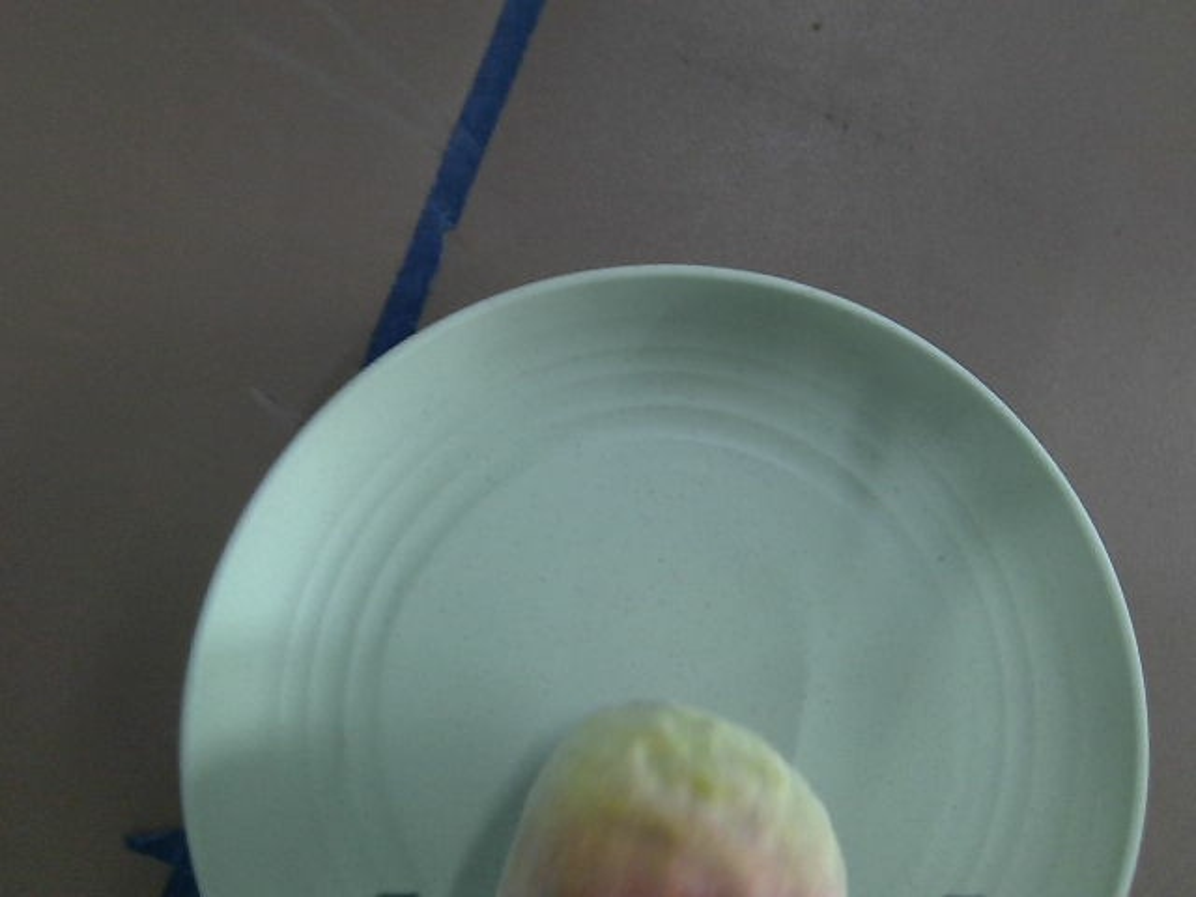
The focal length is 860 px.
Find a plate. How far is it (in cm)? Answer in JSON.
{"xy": [707, 486], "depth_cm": 22.9}
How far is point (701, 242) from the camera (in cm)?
24.0
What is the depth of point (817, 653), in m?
0.228
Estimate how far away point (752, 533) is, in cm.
22.9
